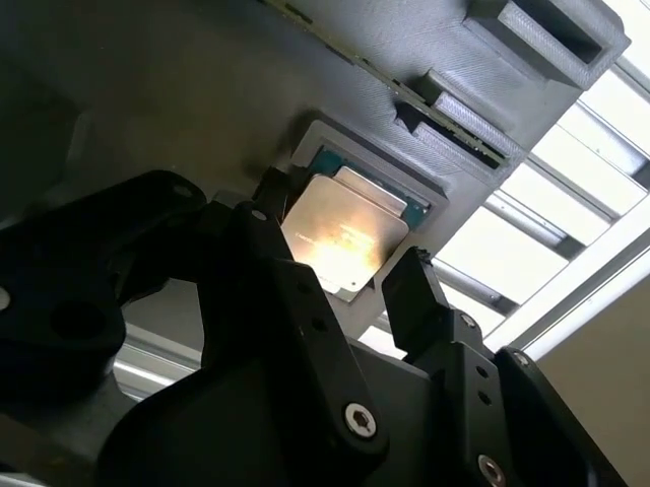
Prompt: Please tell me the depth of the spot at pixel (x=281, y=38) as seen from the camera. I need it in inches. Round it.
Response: About 5 inches.

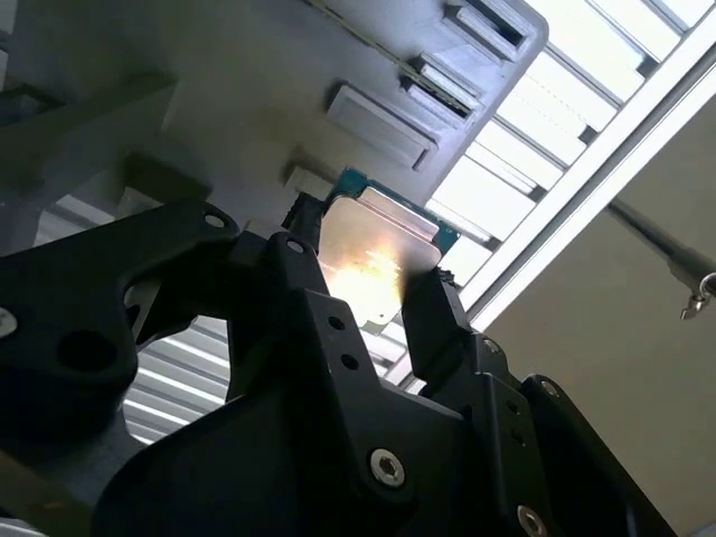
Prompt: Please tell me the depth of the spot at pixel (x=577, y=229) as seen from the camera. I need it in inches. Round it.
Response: About 11 inches.

